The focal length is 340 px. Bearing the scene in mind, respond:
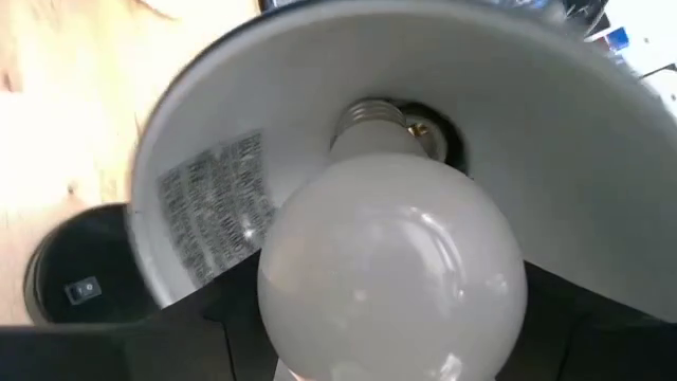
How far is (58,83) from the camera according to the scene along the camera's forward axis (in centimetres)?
32.3

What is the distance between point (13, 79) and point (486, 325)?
0.414 metres

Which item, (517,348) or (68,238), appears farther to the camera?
(68,238)

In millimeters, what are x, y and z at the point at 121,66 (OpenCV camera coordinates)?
(-247, -138, 373)

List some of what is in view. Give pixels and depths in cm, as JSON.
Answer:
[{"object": "lightbulb", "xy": [391, 266], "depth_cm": 6.3}]

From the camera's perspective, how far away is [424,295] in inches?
2.45

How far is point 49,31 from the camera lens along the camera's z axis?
33.0 cm

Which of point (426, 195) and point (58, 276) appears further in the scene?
point (58, 276)

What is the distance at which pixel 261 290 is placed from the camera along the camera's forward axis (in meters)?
0.070

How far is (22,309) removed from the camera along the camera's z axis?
0.259 metres

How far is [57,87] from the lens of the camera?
1.054ft

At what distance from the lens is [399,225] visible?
6.4 centimetres

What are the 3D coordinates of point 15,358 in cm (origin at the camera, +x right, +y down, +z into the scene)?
(-3.4, 1.7, 3.5)

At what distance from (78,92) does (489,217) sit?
0.406 m

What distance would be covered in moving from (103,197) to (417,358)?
0.356 m

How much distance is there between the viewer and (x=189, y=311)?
0.200 ft
